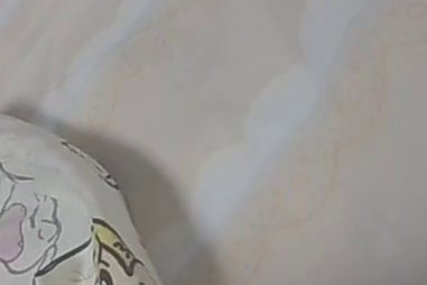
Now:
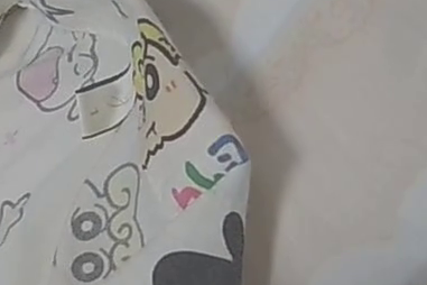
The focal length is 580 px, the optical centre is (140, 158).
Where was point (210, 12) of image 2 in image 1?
[169, 180]
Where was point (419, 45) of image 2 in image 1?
[378, 239]
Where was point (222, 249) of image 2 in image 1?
out of view
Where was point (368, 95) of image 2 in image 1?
out of view
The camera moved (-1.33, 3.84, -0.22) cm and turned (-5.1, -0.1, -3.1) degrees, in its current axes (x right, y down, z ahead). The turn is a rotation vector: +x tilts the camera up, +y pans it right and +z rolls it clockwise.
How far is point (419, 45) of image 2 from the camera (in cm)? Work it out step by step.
Same point in image 1: (378, 239)
Lens distortion: too large to triangulate
Depth ≈ 13.4 cm
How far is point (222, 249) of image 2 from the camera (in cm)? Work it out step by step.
Same point in image 1: out of view, so can't triangulate
Depth ≈ 13.1 cm
